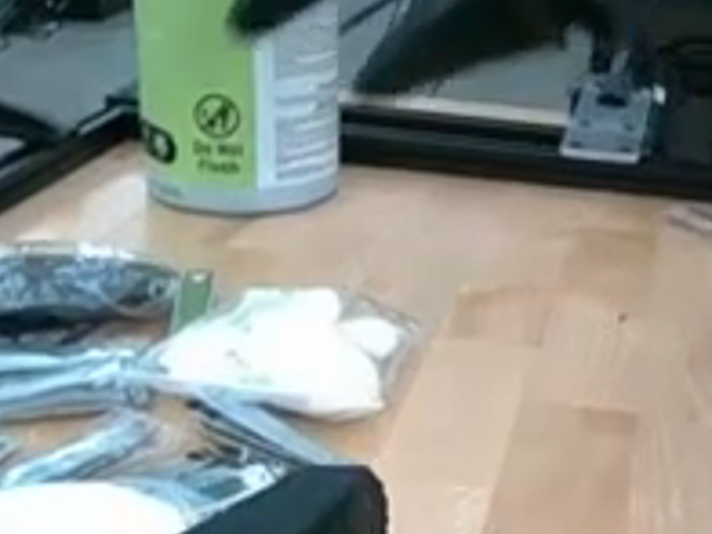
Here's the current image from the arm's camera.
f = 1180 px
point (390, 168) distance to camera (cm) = 75.7
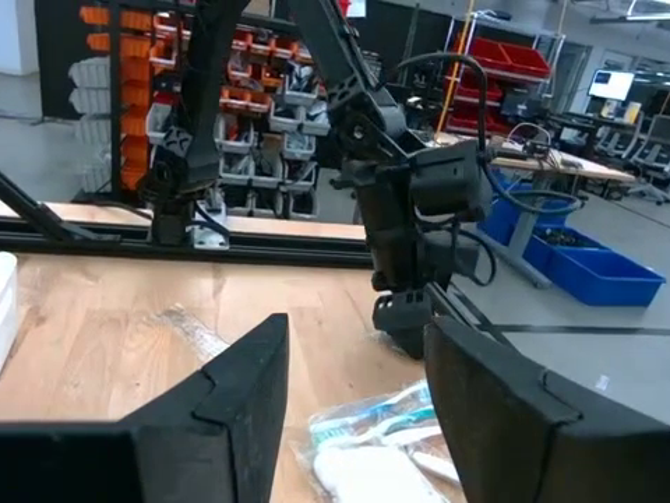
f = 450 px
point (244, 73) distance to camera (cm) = 207.3
